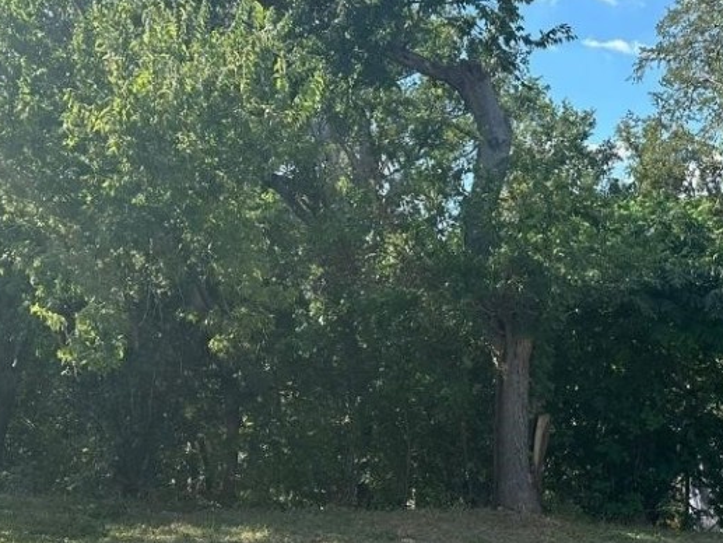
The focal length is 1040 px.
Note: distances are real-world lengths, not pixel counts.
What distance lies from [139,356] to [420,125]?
4951 millimetres

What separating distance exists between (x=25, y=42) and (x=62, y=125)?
115cm

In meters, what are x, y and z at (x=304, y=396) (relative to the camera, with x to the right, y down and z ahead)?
(-0.74, 1.63, 13.54)

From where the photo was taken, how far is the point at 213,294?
12019mm

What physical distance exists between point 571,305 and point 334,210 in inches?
125

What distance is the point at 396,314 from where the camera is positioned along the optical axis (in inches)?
497

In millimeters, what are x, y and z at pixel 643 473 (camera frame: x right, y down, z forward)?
(3824, 2733, 13614)

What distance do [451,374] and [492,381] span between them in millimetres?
724

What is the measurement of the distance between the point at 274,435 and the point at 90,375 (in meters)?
2.59

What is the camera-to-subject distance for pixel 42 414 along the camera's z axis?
1522 centimetres

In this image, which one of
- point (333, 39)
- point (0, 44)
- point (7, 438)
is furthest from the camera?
point (7, 438)

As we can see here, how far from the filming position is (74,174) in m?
10.5

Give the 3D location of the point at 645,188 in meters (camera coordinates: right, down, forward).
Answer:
(5.79, -1.71, 20.92)

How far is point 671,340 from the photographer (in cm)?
1260

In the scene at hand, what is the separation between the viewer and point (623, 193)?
50.8 ft

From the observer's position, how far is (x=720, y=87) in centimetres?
1585

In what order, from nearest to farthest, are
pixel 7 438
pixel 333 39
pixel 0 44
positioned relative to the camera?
1. pixel 0 44
2. pixel 333 39
3. pixel 7 438

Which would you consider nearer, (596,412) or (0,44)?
(0,44)

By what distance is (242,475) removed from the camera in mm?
13712

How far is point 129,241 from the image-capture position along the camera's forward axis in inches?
404

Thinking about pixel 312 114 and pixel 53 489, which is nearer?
pixel 312 114

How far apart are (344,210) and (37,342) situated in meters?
4.54

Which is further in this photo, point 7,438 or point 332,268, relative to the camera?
point 7,438
